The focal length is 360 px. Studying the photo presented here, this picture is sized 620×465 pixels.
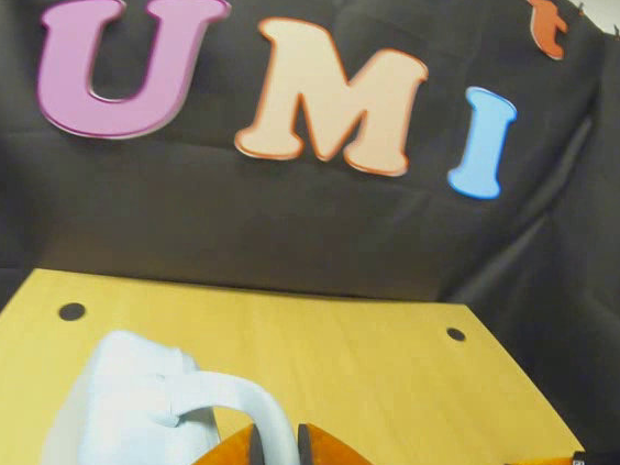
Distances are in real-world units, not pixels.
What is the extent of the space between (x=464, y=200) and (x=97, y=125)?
0.750 m

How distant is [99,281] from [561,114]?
4.019 ft

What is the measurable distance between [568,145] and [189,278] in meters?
1.037

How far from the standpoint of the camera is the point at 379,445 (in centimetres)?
41.2

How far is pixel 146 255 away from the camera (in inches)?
24.29

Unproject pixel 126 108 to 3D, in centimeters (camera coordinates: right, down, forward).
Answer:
(-28.2, -23.7, 47.6)

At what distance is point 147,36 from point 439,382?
33.58 inches

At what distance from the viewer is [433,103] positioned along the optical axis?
0.620 metres

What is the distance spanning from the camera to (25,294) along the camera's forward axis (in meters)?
0.514

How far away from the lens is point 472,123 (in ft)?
2.184

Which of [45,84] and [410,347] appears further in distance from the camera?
[410,347]

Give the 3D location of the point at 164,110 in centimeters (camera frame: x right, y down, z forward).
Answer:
(-22.4, -22.9, 49.8)

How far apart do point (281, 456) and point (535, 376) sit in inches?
42.89

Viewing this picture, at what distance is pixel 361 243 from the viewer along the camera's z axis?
73.3 cm

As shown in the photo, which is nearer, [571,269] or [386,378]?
[386,378]

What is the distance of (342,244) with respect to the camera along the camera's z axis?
72.2cm

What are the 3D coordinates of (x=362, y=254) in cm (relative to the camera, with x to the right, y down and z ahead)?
(11.2, 5.2, 74.9)

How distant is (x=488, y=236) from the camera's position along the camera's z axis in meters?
0.829

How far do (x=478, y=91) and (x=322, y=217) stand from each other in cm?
46.0

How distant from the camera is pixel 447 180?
28.17 inches

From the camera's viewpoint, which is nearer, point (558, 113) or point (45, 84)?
point (45, 84)
